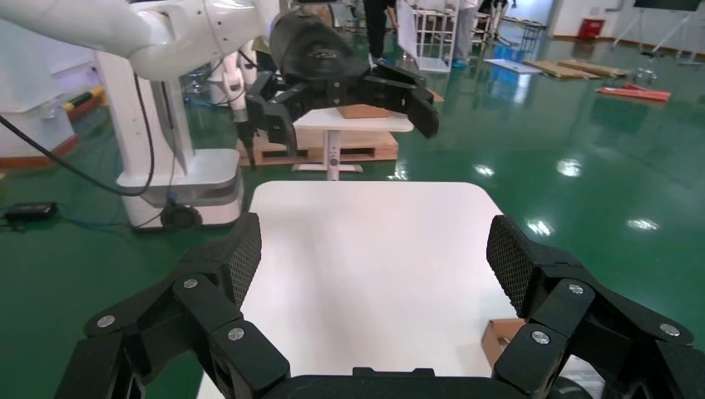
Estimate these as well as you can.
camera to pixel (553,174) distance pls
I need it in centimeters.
261.8

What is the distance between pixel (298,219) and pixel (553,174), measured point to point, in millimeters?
2420

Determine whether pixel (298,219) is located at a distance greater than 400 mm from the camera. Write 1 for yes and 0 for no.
1

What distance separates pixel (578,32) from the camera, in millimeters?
6478

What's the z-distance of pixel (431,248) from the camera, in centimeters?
69.8

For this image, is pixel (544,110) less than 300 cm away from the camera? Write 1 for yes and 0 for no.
0

